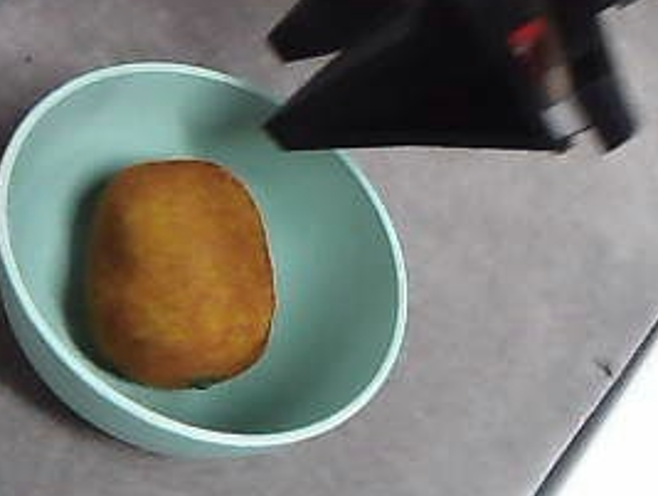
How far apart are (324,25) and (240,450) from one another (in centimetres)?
14.3

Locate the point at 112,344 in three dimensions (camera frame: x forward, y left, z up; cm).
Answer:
(32.2, 6.1, -2.8)

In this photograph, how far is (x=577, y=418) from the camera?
0.424 meters

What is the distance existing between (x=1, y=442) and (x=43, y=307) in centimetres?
4.2

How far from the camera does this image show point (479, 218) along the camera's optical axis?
0.454 meters

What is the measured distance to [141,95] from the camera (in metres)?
0.340

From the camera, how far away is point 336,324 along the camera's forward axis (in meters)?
0.346

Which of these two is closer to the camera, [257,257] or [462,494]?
[257,257]

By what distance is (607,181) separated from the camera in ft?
1.653

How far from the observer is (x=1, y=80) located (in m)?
0.382

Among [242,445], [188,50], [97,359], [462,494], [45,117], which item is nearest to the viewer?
[242,445]

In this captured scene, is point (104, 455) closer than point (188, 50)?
Yes

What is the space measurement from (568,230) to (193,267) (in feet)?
0.682

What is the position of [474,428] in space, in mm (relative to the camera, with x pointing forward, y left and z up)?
(399, -53, -65)

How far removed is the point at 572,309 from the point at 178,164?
0.188m

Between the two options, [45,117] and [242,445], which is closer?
[242,445]

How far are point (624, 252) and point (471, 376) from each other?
0.380 ft

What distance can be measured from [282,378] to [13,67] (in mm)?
138

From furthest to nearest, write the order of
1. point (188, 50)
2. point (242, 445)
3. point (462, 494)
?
point (188, 50)
point (462, 494)
point (242, 445)

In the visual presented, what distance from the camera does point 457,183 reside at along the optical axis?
458 mm

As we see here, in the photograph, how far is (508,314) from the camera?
17.14 inches

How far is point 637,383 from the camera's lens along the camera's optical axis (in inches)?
17.65

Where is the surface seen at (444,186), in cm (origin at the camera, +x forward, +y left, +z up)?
(45.4, -4.7, 2.5)
